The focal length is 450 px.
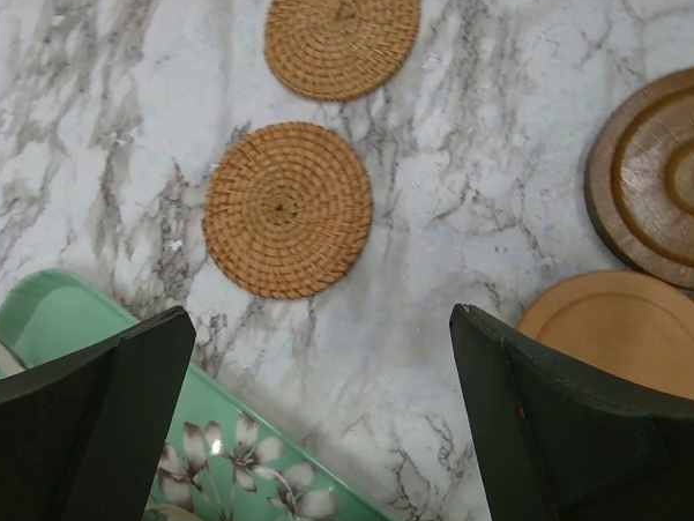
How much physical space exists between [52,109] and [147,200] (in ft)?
0.369

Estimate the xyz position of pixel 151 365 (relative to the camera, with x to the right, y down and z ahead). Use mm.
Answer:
(-51, 27, 117)

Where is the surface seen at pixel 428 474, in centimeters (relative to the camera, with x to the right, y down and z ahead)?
(4.4, 11.5, 24.2)

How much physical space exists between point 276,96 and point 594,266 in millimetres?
208

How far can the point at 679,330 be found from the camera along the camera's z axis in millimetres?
197

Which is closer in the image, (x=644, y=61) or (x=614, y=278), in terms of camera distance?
(x=614, y=278)

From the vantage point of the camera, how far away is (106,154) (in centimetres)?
31.1

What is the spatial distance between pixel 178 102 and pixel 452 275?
21.2 cm

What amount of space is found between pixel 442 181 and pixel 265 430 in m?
0.175

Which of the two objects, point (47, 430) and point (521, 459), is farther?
point (521, 459)

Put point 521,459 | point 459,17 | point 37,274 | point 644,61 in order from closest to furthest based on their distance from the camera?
point 521,459 → point 644,61 → point 459,17 → point 37,274

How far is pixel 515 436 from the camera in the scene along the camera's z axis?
9.8 centimetres

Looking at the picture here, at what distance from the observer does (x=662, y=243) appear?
0.716 ft

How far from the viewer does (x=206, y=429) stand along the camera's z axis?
0.887 ft

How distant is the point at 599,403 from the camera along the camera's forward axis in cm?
7.0

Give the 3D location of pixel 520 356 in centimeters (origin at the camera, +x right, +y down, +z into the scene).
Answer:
(3.7, 2.1, 9.8)

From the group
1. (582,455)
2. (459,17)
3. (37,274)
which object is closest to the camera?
(582,455)

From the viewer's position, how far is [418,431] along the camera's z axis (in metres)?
0.245

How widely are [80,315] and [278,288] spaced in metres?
0.145

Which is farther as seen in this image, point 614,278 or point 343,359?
point 343,359

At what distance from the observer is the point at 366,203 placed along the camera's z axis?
0.257m

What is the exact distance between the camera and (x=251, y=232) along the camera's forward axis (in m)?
0.273

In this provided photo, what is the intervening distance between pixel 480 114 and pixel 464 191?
4.4 centimetres
